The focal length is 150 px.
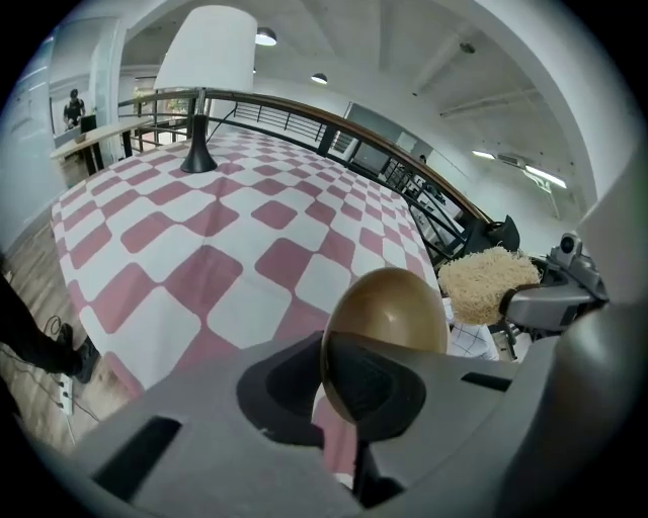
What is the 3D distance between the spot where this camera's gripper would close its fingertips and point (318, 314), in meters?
0.081

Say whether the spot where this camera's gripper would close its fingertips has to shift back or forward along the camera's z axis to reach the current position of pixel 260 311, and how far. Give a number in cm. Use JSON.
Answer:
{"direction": "forward", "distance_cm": 5.2}

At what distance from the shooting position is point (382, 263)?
31.2cm

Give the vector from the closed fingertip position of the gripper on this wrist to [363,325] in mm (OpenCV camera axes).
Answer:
(29, 9, 18)

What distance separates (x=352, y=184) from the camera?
60.8 centimetres

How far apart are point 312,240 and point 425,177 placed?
2.982 ft

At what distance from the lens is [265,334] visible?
0.148 meters

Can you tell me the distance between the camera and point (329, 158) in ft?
2.832

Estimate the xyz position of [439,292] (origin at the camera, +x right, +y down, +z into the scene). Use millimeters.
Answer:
(305, 96, 335)

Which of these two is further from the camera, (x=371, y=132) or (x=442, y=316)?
(x=371, y=132)

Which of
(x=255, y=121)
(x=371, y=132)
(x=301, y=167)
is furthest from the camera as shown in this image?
(x=255, y=121)

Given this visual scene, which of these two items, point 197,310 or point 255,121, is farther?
point 255,121

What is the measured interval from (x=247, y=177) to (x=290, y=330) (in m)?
0.368

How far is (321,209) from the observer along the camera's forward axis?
36.0cm

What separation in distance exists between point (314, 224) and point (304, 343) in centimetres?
25.5

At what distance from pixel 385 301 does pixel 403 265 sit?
25.1 cm

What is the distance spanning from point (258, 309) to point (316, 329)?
0.236 feet

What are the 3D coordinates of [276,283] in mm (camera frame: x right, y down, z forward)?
(-59, 36, 193)

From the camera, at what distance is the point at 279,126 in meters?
4.836

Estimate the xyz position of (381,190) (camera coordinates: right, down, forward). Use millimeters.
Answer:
(308, -344, 740)

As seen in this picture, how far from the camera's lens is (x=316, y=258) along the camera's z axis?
0.250 m

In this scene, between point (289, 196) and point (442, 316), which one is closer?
point (442, 316)

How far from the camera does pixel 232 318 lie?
14.4cm

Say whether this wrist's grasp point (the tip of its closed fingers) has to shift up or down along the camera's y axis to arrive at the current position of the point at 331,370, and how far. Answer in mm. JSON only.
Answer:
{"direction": "down", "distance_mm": 27}

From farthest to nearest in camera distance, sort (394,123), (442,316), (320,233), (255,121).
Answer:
(255,121) > (394,123) > (320,233) > (442,316)

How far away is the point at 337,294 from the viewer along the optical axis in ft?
0.714

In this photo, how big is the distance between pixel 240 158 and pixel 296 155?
0.954ft
